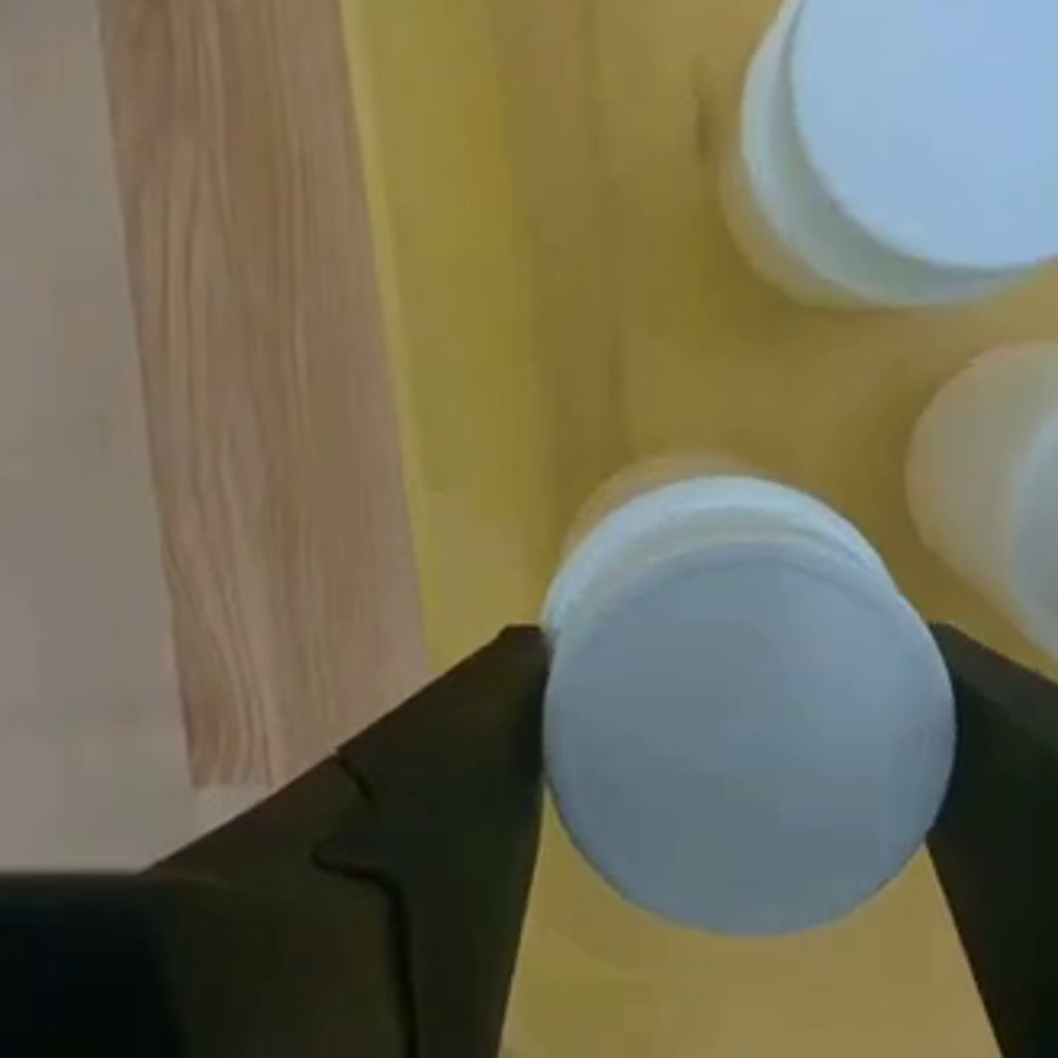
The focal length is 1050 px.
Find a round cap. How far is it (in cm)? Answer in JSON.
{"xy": [577, 750], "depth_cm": 9.0}
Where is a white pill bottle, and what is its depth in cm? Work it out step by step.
Location: (750, 744)
Endpoints: (545, 702), (953, 702)
Span in the image = 953 − 545 = 408 px
Real span ≈ 3.5 cm
Distance from the camera = focal length × real span ÷ span in the image = 1050 × 3.5 ÷ 408 = 9.0 cm
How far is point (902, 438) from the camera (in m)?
0.169
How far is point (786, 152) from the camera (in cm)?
10.0
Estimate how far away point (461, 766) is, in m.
0.073
